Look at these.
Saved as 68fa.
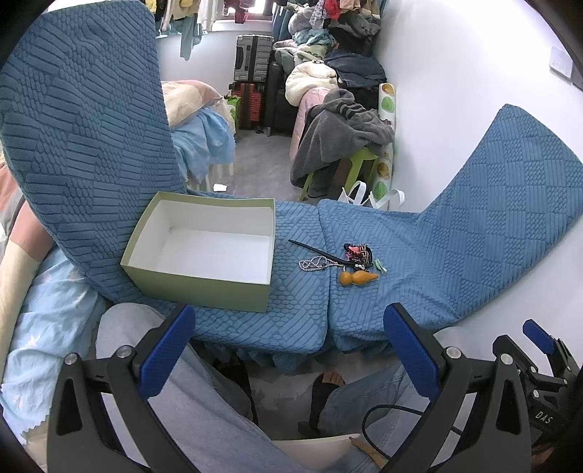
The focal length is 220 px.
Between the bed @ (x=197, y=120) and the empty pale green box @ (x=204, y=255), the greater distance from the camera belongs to the bed.
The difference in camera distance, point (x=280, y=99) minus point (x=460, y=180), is 92.5 centimeters.
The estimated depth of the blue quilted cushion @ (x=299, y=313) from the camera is 38.8 centimeters.
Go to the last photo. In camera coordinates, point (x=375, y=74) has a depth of 99.4 centimeters.
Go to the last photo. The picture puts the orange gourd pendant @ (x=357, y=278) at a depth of 42.8 centimeters.
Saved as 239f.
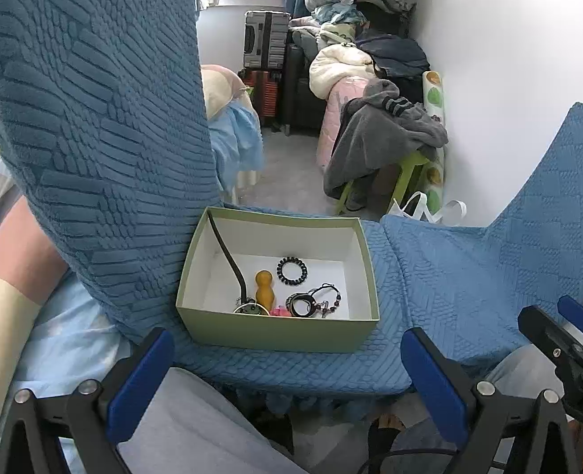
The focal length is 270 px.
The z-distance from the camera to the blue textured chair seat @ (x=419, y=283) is 48.5 centimeters.
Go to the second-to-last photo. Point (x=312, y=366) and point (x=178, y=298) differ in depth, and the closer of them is point (x=178, y=298).
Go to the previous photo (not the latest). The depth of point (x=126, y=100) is 24.5 centimeters.
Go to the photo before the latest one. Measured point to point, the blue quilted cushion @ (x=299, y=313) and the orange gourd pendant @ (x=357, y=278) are 13.6 centimeters apart.
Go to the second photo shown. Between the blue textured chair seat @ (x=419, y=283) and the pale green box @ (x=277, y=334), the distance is 31.4 centimeters.
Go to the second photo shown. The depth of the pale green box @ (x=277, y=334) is 32.1 centimeters.
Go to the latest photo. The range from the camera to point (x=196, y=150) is 39.3 centimeters.
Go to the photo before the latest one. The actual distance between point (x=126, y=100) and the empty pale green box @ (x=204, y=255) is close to 34.0 centimeters.
